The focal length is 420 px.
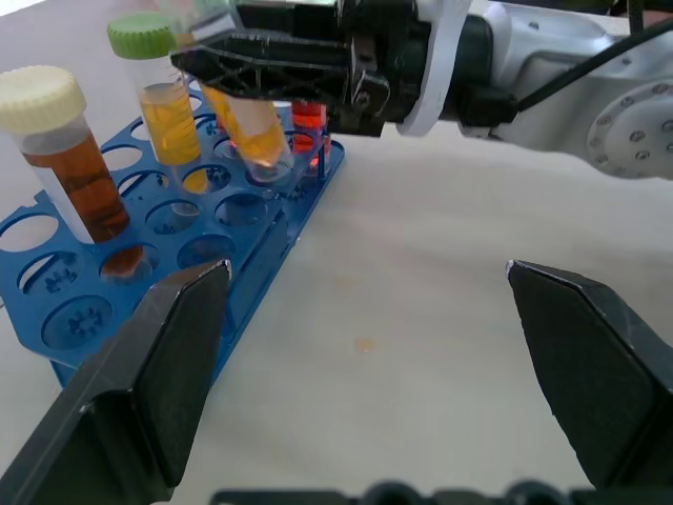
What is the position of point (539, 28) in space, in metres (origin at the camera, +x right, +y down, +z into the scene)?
(0.086, -0.095, 0.174)

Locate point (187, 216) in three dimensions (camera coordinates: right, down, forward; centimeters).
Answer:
(-8.3, -2.1, 23.3)

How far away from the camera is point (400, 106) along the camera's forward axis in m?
0.172

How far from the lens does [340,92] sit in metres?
0.167

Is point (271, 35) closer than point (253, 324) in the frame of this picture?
Yes

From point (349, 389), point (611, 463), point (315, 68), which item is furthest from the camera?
point (349, 389)

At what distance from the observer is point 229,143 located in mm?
271

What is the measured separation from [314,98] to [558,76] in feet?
0.338

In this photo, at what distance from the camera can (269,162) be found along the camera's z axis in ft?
0.762

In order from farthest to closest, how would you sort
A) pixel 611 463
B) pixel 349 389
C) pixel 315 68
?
pixel 349 389 → pixel 315 68 → pixel 611 463

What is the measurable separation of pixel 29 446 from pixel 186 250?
0.165 m

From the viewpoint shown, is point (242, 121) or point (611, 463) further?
point (242, 121)

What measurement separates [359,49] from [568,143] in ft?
0.366

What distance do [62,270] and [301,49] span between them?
158 millimetres

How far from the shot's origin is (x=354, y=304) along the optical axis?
0.793ft

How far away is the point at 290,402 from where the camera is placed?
0.202m

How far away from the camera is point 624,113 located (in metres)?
0.182

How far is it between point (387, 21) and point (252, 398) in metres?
0.177

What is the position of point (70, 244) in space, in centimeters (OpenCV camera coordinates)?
(-13.3, -0.5, 20.8)

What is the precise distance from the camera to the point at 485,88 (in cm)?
17.9

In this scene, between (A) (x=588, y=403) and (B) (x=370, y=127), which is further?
(B) (x=370, y=127)

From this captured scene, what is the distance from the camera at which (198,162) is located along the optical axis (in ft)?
0.845

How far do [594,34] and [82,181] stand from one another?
23.4 centimetres
